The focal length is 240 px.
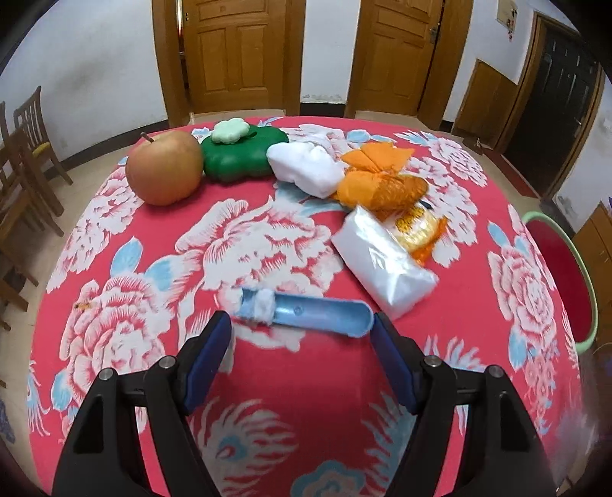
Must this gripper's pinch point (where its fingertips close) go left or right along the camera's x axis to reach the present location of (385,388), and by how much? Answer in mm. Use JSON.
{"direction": "right", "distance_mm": 46}

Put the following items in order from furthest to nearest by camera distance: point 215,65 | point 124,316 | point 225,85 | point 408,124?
point 408,124 > point 225,85 > point 215,65 > point 124,316

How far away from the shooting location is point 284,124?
288 millimetres

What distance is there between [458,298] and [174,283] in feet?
0.664

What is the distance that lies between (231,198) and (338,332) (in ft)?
0.458

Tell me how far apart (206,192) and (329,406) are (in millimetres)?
193

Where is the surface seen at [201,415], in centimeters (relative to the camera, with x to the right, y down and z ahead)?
(-5.4, 8.6, 9.5)

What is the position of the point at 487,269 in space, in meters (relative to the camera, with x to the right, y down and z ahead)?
(0.165, 0.015, 0.162)

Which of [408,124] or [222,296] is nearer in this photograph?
[222,296]

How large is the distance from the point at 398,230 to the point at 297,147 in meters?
0.098

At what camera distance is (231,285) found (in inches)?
5.66

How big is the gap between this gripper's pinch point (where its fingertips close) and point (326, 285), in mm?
27

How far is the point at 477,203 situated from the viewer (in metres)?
0.217

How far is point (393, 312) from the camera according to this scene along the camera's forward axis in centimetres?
12.7

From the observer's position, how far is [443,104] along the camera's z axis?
1.527 meters

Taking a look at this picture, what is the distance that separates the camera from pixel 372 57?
1348mm

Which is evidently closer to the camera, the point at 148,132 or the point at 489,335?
the point at 489,335

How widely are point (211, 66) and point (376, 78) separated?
4.469 ft

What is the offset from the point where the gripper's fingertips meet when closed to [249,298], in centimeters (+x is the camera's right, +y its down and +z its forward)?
(-3.1, -0.9, 0.2)

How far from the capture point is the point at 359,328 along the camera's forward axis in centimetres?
11.5

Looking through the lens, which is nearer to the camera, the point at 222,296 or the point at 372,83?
the point at 222,296

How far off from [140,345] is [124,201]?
160 millimetres

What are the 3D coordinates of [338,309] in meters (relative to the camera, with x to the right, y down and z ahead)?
(0.019, 0.030, 0.123)

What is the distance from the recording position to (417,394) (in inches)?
2.42

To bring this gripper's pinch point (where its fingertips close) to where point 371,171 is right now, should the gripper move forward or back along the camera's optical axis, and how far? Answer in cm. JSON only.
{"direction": "forward", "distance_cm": 2.6}

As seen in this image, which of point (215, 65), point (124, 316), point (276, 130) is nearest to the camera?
point (124, 316)

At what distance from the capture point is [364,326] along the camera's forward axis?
11.5cm
